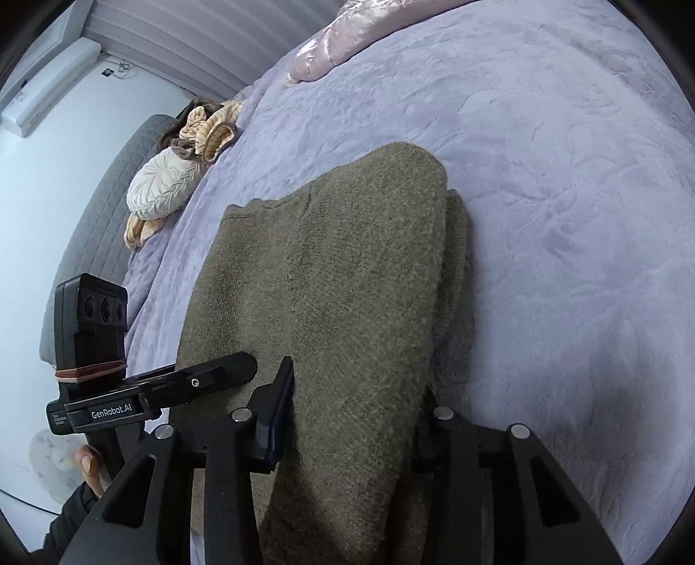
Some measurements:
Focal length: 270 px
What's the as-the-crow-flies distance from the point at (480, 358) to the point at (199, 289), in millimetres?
approx 182 millimetres
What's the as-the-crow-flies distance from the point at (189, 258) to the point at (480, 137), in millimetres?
approx 481 millimetres
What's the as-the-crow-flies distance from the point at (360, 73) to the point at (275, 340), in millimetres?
approx 318 millimetres
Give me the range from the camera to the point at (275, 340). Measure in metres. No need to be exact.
The depth is 0.14 metres.
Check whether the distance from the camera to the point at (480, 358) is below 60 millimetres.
nope
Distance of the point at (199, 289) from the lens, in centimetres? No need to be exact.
Approximately 18 centimetres.
